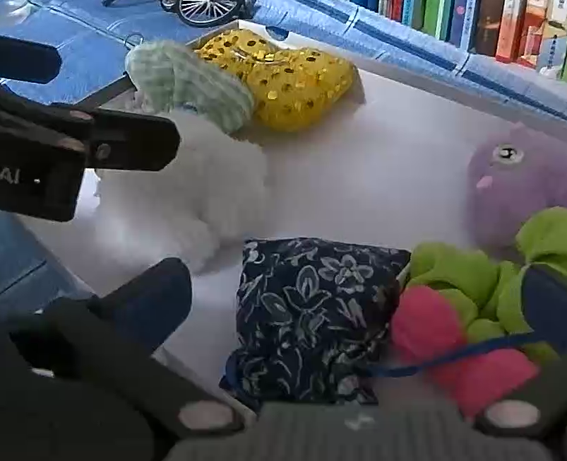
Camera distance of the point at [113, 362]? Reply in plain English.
Approximately 0.074 m.
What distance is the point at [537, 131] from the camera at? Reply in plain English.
0.257 m from the camera.
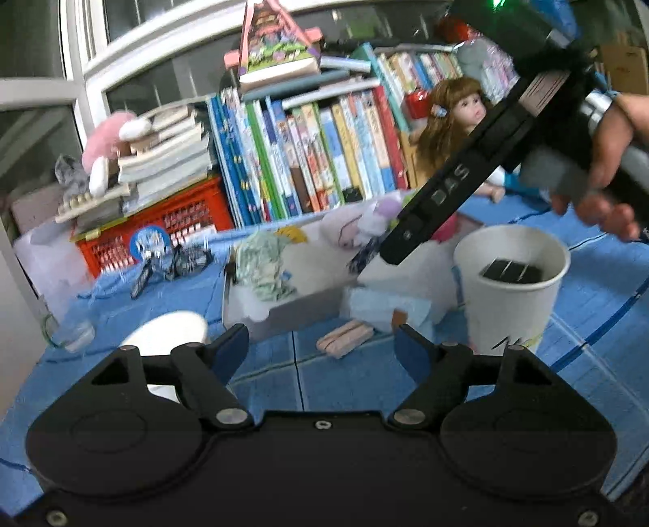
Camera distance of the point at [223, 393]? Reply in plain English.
Approximately 0.069 m.
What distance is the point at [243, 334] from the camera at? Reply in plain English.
0.128 m from the camera.
